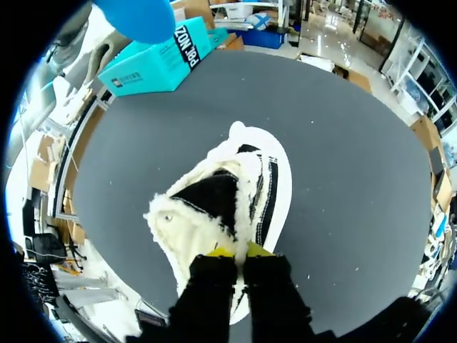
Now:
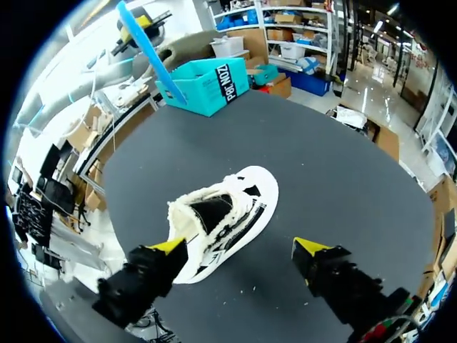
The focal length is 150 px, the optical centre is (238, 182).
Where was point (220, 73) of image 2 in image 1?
[178, 36]
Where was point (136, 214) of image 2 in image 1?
[130, 241]
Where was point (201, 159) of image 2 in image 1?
[183, 143]
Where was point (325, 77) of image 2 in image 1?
[279, 30]
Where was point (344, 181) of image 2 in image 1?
[356, 133]
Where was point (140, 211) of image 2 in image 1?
[133, 237]
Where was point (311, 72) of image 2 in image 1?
[263, 27]
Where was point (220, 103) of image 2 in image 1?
[183, 71]
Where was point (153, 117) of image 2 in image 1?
[105, 116]
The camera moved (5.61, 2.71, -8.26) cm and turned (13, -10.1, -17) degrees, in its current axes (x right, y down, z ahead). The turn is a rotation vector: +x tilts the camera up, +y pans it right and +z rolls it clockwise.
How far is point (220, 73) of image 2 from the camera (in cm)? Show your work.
In image 1: (178, 36)
Lens distortion: too large to triangulate
Estimated depth ~ 37.4 cm
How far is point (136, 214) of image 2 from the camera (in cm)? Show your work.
In image 1: (130, 241)
Lens distortion: too large to triangulate
Estimated depth ~ 32.6 cm
